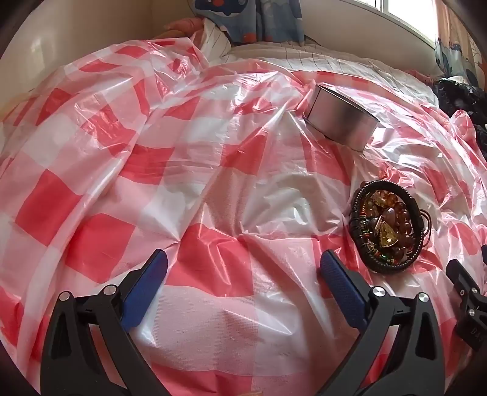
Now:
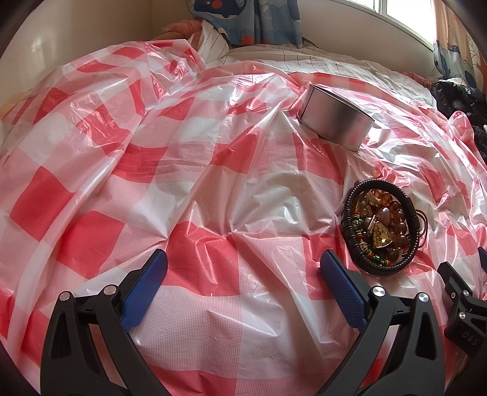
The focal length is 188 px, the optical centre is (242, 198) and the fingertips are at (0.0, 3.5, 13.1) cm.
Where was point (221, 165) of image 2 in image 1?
[231, 167]
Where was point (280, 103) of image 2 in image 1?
[287, 103]
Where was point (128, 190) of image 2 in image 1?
[137, 192]
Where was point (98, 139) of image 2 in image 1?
[104, 140]
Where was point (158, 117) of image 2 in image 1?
[164, 117]
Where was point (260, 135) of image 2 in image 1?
[268, 136]
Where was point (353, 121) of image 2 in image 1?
[359, 122]
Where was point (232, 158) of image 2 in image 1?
[241, 159]
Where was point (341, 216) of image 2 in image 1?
[348, 216]
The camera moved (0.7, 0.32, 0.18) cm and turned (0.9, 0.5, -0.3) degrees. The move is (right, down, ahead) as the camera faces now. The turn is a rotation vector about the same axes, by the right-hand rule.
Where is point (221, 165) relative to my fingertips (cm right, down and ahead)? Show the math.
Match in image 1: (231, 167)
Lens distortion: small
Corrected for the turn = (231, 167) rotated by (-0.9, -0.5, 0.3) degrees = (230, 170)
Disparity in x = 230 - 221 = 9 px, too small to triangulate
Depth by eye ≈ 14.8 cm
Right of the camera = (x - centre x) · depth / focal length = (221 - 242) · 14.8 / 188 = -1.7 cm
Down from the camera = (y - centre y) · depth / focal length = (165 - 198) · 14.8 / 188 = -2.6 cm
From the fingertips = (right, down, depth) - fingertips = (-1.7, -2.6, 14.8) - (0.0, 3.5, 13.1) = (-1.7, -6.1, 1.7) cm
Would closing now pinch that exact spot? no
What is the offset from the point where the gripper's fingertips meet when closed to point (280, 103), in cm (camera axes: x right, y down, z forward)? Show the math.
Match in image 1: (287, 103)
Lens distortion: too large to triangulate
Depth by eye ≈ 21.7 cm
Right of the camera ≈ 5.0 cm
Down from the camera ≈ -12.3 cm
From the fingertips = (right, down, depth) - fingertips = (5.0, -12.3, 21.7) - (0.0, 3.5, 13.1) = (5.0, -15.8, 8.6) cm
Would closing now pinch that exact spot? no
